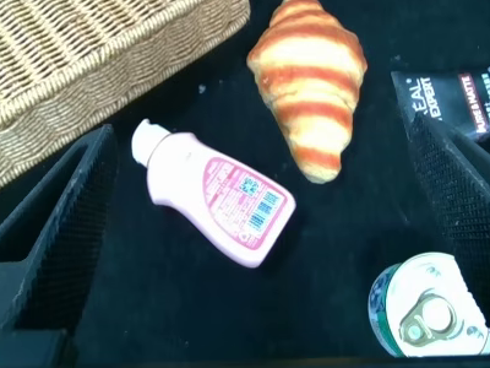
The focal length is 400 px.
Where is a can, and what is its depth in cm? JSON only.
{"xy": [428, 323], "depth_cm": 21.8}
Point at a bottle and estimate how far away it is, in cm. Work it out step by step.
Pixel: (232, 201)
Opposite edges: (131, 144), (277, 236)
Size in the image = √((277 − 131)² + (236 − 144)²) = 173 px
Actual size ≈ 11.0 cm
Depth = focal length × actual size ÷ size in the image = 400 × 11.0 ÷ 173 = 25.4 cm
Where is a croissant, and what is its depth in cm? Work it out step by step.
Pixel: (305, 59)
Opposite edges: (269, 109), (364, 58)
Size in the image = √((364 − 269)² + (109 − 58)²) = 108 px
Actual size ≈ 7.8 cm
Depth = focal length × actual size ÷ size in the image = 400 × 7.8 ÷ 108 = 28.9 cm
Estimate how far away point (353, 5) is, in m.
0.340
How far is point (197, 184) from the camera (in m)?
0.244
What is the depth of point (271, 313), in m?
0.246
